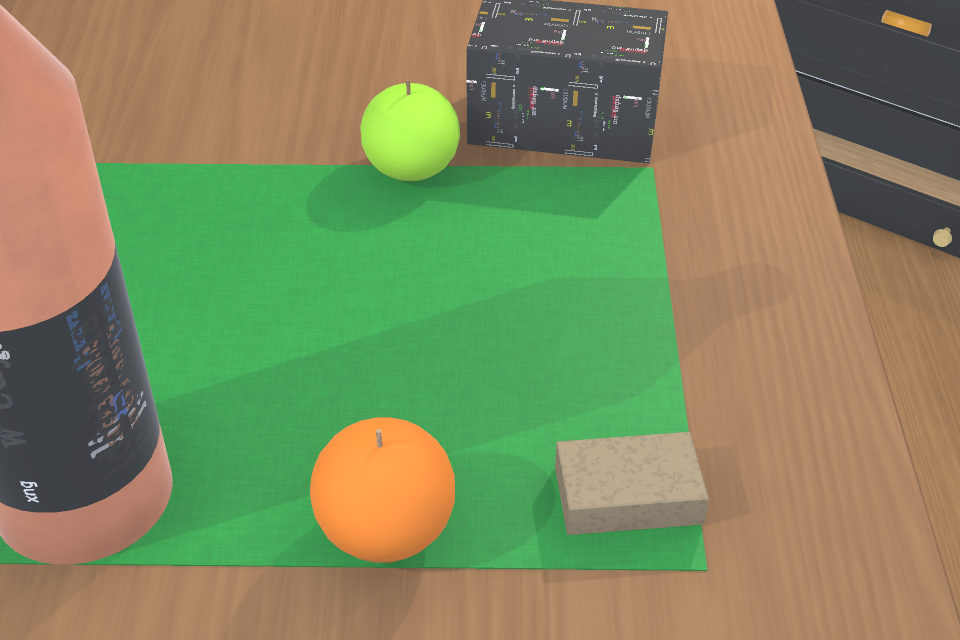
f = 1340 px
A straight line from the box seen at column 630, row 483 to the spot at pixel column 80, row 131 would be 303 mm long.
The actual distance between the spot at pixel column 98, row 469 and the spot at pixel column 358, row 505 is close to 119 mm.
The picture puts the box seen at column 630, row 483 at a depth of 648 mm.
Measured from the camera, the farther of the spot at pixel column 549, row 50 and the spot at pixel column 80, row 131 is the spot at pixel column 549, row 50.
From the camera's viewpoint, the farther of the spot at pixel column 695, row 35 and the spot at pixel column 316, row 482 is the spot at pixel column 695, row 35.
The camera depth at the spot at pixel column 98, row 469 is 603 mm.
